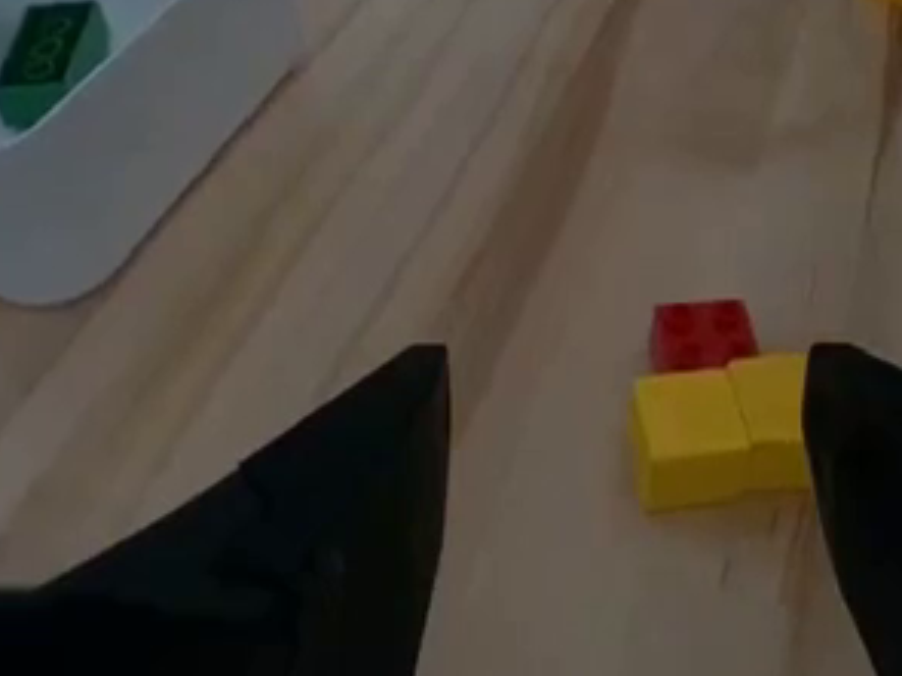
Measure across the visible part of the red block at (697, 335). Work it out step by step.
True size ≈ 3.3 cm
Edges: (654, 338), (751, 332)
Size in the image = sqrt((751 - 654)^2 + (338 - 332)^2) = 97 px
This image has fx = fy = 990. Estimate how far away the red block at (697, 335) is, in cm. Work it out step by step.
Distance = focal length * true size / size in the image = 990 * 3.3 / 97 = 33.7 cm
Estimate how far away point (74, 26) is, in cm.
43.7
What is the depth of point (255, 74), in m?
0.42
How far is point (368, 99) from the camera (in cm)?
44.5
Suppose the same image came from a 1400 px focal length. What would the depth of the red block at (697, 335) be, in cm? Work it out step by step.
Distance = focal length * true size / size in the image = 1400 * 3.3 / 97 = 47.6 cm
